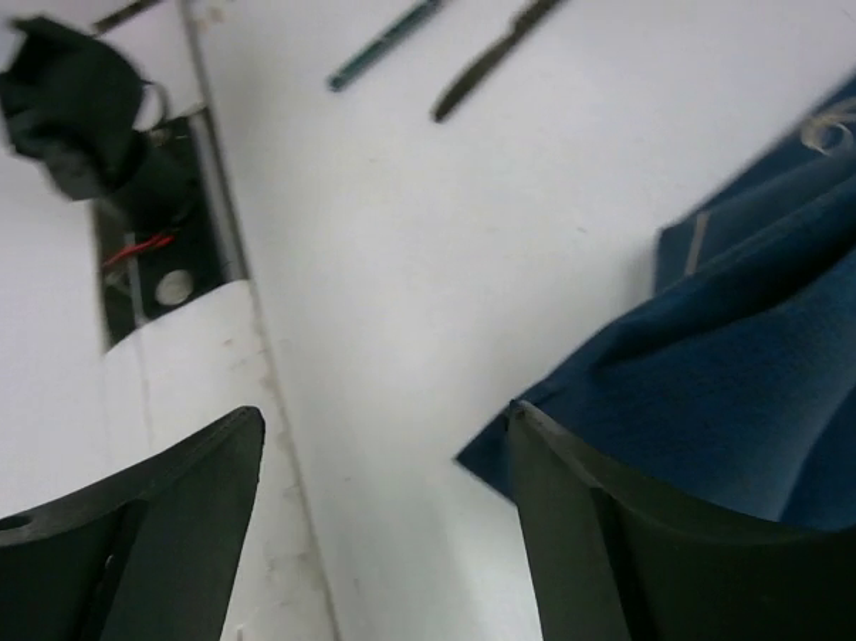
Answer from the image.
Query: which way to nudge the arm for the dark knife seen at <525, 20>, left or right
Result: To grasp the dark knife seen at <525, 20>, the jaws have to slide right.
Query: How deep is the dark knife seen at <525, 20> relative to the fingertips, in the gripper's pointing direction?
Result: To be level with the dark knife seen at <525, 20>, the gripper must still advance 37.9 centimetres.
